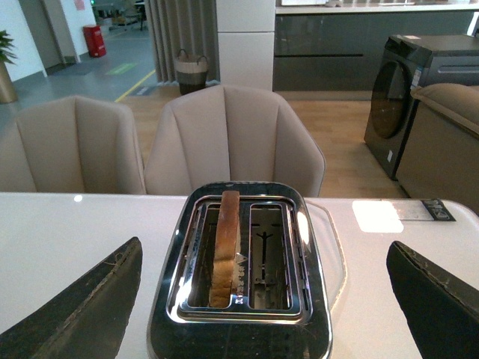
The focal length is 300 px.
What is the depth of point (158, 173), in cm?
78.5
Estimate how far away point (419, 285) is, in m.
0.083
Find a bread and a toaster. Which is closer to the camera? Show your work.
Bread: at (224, 247), depth ≈ 27.7 cm
Toaster: at (239, 339), depth ≈ 22.5 cm
Depths: 22.5 < 27.7
Closer: toaster
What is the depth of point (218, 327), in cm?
23.4
